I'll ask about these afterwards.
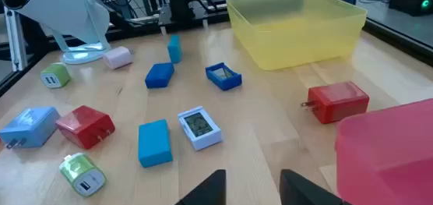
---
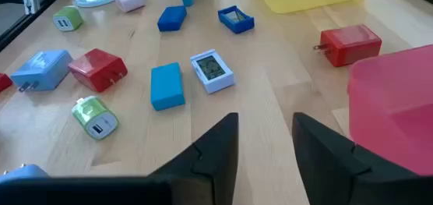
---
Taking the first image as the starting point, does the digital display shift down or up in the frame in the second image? up
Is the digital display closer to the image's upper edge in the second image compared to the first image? yes
